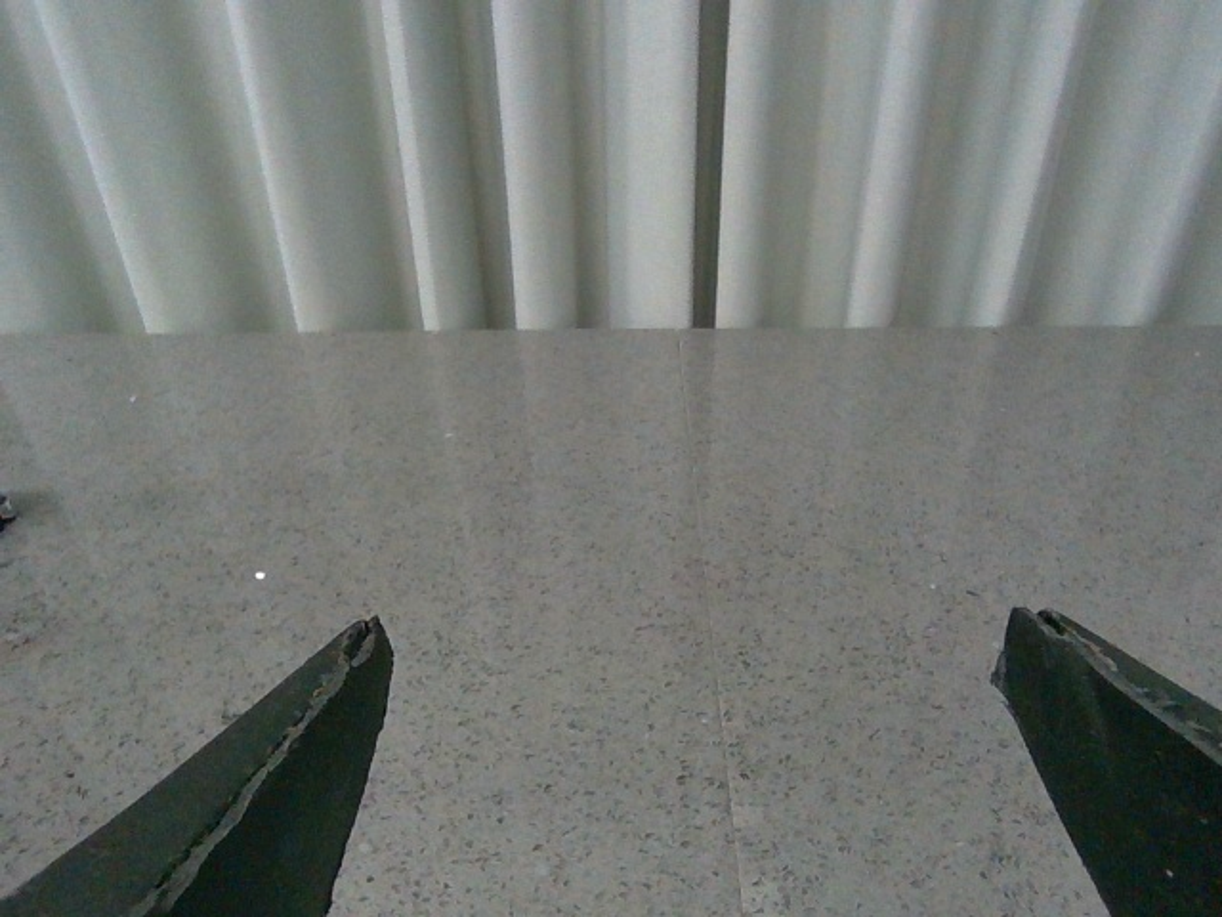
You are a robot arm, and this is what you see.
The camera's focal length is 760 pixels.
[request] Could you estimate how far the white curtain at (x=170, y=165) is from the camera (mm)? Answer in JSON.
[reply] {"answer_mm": 624}
